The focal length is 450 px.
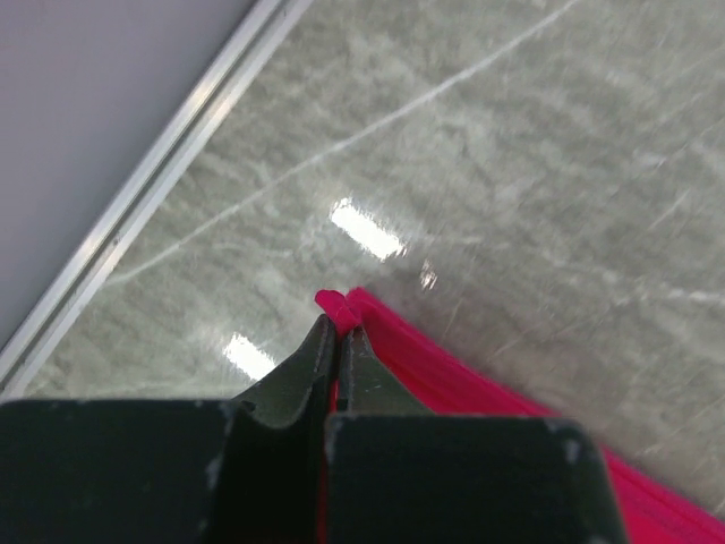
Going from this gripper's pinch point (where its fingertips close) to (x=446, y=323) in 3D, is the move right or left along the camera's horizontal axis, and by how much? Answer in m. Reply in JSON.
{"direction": "right", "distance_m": 0.053}

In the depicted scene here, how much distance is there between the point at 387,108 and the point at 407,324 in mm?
120

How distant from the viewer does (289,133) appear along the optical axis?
251 millimetres

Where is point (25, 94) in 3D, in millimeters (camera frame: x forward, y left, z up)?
(207, 158, 85)

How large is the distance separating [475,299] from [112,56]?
23.4 cm

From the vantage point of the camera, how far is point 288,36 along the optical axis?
9.86 inches

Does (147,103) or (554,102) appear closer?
(554,102)

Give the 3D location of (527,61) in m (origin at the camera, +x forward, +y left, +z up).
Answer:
(0.240, -0.091, 0.116)

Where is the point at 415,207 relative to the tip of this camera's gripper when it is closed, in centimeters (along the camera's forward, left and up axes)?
(9.7, -3.6, 5.5)

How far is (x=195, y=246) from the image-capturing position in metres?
0.256

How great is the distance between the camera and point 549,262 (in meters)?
0.241

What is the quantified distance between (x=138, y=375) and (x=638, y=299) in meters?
0.286

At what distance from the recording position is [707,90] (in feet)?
0.766

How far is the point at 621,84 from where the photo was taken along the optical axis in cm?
23.7

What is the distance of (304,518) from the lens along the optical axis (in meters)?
0.069

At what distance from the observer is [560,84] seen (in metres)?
0.239

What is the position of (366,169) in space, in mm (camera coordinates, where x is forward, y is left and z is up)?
(248, -3, 59)

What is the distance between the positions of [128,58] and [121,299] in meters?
0.136

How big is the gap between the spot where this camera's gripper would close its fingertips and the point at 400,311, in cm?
10.2

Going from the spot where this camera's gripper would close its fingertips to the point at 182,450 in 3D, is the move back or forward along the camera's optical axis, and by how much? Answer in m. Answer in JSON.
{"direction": "back", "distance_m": 0.118}

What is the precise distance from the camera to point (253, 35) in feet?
0.833

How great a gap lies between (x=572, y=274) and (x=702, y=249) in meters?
0.069

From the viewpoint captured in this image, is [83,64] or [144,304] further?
[144,304]

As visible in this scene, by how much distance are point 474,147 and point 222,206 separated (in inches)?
5.72
